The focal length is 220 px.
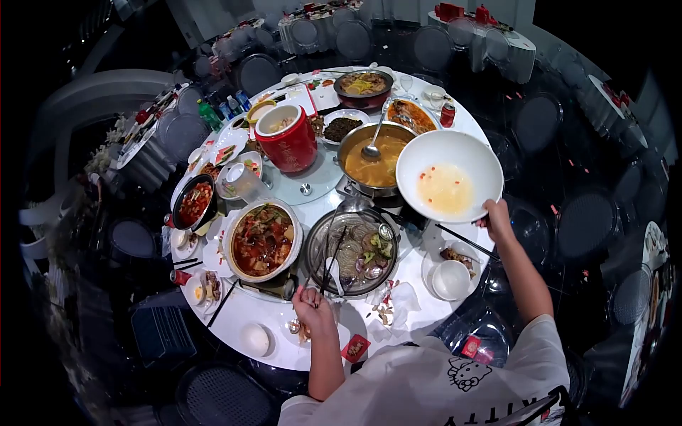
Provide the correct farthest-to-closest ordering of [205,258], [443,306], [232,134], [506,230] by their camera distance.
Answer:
[232,134], [205,258], [443,306], [506,230]

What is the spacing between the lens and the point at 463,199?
1.522 feet

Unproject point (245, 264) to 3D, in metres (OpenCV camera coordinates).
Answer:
(-0.320, 0.149, 0.587)

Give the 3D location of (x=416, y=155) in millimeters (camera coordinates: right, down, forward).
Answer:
(156, -146, 503)

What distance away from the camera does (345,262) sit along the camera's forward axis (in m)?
0.682

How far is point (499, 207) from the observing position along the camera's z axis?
35.6 centimetres

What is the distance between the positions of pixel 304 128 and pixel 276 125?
13.6cm

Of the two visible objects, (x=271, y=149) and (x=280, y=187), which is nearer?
(x=271, y=149)

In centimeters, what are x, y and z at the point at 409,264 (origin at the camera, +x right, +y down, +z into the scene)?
(19.0, 16.4, 69.5)

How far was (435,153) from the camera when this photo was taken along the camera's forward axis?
0.511 meters

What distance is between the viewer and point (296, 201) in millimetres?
847

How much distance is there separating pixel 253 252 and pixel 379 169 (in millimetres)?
474

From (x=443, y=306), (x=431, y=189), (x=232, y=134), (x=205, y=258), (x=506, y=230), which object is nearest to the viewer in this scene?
(x=506, y=230)

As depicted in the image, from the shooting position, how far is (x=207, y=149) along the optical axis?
3.677 ft

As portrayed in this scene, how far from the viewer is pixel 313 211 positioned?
0.841 m

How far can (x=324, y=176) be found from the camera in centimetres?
89.5

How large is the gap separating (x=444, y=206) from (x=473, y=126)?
27.15 inches

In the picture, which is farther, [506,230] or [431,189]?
[431,189]

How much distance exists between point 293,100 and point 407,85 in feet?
2.002

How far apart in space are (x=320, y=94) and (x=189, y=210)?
36.34 inches

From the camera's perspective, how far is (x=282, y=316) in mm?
666

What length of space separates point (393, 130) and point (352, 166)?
20.1 cm

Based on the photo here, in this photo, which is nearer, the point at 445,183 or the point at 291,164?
the point at 445,183
